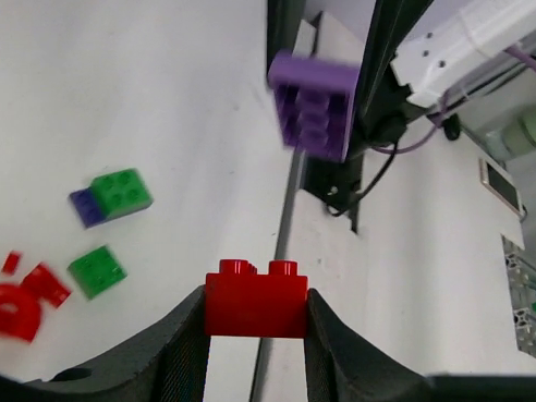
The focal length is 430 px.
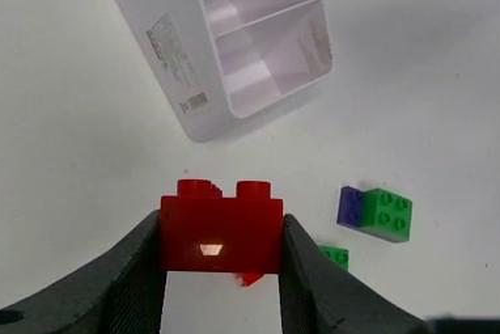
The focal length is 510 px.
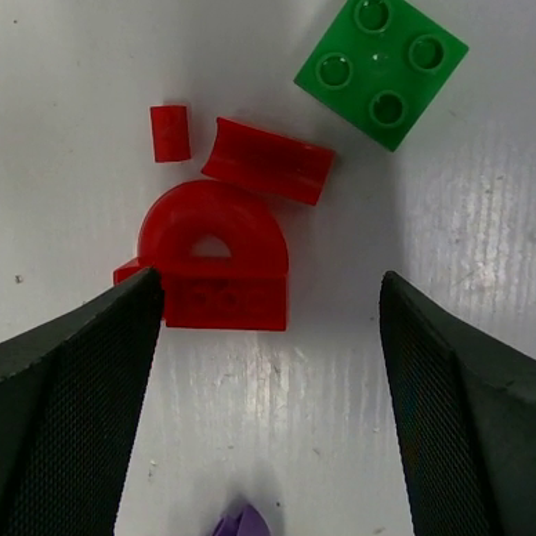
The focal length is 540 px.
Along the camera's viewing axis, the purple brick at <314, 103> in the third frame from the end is 16.1 cm out.
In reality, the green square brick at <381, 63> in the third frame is 3.1 cm wide.
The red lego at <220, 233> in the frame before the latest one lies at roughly 12.8 cm from the camera.
